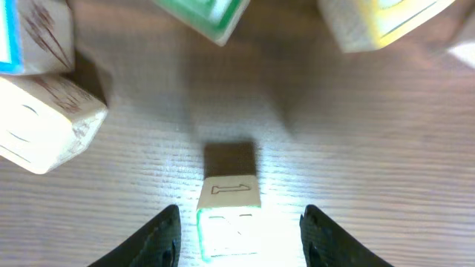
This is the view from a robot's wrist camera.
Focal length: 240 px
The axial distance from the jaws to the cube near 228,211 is 0.009 metres.
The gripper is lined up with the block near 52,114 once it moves 0.072 metres left and 0.038 metres up.
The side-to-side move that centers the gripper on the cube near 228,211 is 0.004 metres left.
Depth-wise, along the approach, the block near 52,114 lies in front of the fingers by 0.016 metres.
